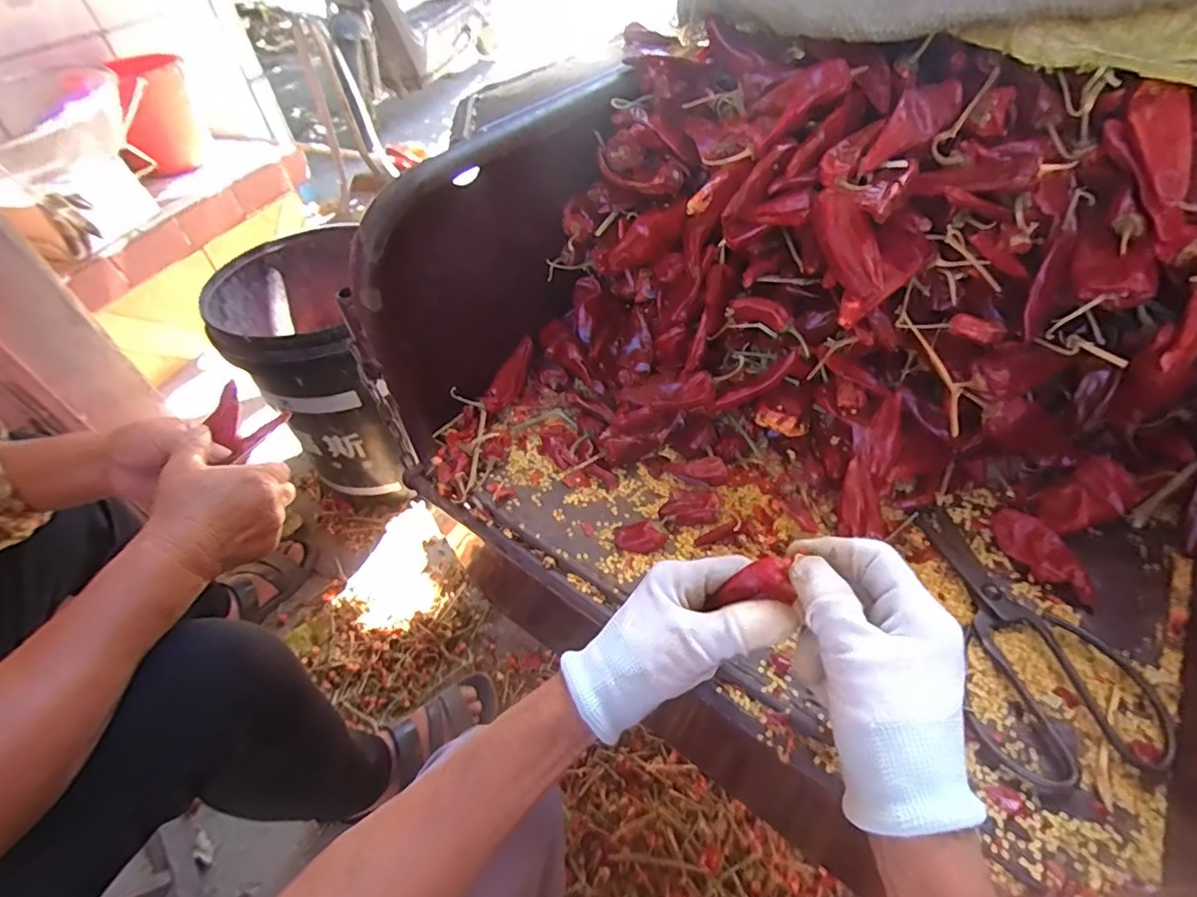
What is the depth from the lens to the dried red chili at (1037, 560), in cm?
39.5
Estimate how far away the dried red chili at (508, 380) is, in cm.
54.2
